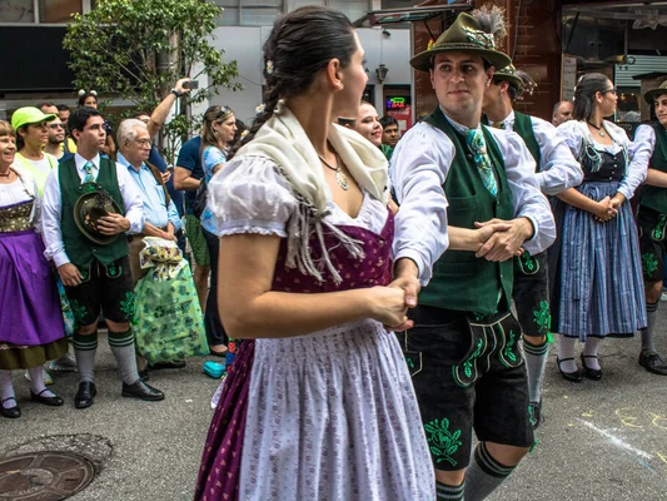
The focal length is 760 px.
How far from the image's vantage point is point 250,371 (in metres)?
1.96

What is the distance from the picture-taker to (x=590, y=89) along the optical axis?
5191 millimetres

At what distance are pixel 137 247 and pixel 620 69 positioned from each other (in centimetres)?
788

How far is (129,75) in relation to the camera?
14395 mm

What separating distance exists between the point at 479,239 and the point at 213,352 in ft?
13.8

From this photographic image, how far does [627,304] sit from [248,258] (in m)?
4.10

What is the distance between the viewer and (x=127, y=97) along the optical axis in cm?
1352

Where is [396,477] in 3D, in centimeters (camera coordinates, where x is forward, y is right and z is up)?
(193, 16, -58)

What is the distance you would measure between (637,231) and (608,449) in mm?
2120

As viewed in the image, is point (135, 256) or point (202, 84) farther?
point (202, 84)

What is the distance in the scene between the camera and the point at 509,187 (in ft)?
9.60

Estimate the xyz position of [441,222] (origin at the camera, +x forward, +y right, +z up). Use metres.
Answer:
(2.36, 0.34, 0.09)

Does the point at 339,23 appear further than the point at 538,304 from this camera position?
No

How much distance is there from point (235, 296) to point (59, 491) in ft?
8.65

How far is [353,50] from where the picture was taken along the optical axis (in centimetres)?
195

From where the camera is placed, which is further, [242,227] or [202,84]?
[202,84]

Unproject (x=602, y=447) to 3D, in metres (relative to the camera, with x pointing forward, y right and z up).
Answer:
(4.22, 1.51, -1.10)

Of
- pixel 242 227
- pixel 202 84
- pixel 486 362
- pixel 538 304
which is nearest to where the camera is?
pixel 242 227

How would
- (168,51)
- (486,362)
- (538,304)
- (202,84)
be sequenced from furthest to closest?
(202,84), (168,51), (538,304), (486,362)

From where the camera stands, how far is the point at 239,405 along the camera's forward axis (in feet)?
6.34

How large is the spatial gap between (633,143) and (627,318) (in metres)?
1.35

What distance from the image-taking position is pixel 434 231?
7.35 feet

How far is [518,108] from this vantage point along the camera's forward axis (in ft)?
28.0
